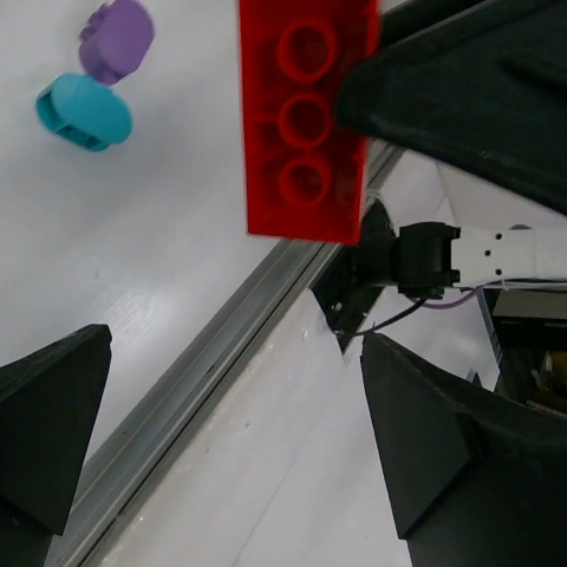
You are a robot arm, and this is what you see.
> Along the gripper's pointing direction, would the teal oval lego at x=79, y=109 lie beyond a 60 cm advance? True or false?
false
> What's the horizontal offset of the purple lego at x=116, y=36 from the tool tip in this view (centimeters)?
Maybe 9.9 cm to the left.
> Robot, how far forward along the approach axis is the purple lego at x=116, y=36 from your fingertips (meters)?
0.286 m from the fingertips.
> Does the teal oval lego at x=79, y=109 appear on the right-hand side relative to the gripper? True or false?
false
